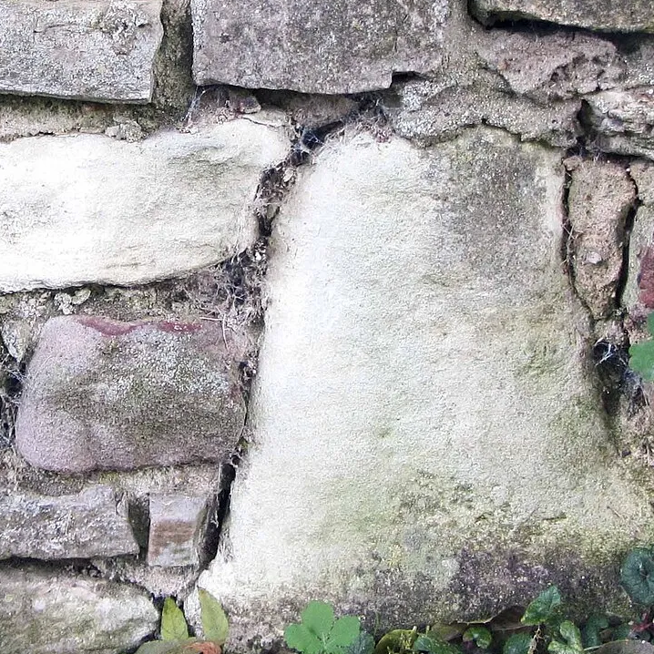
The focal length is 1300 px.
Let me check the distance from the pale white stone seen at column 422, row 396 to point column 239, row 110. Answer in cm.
21.8 cm
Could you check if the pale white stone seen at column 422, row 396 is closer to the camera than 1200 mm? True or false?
true
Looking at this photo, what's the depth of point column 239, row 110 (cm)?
84.2 cm
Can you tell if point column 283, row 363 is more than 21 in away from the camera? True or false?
true
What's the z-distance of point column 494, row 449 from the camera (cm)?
83.0 cm
